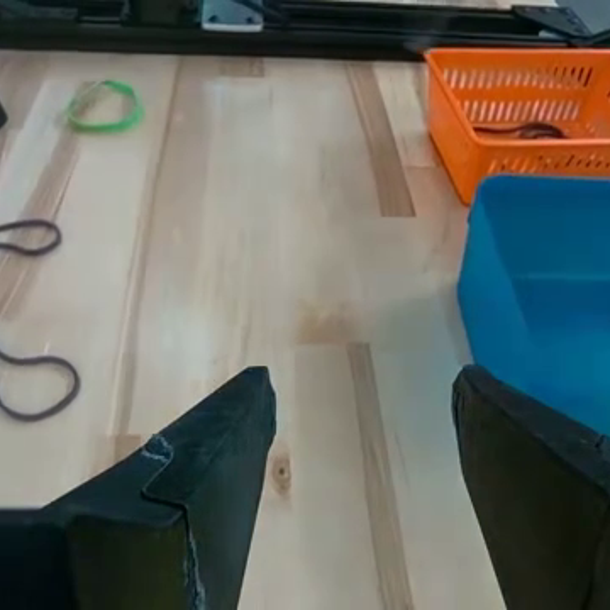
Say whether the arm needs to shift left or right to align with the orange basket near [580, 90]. Right, judging by the image.
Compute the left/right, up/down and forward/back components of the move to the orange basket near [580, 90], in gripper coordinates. Move 0.185 m right, 0.059 m up and 0.346 m forward.
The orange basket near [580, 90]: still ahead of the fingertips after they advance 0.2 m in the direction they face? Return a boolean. true
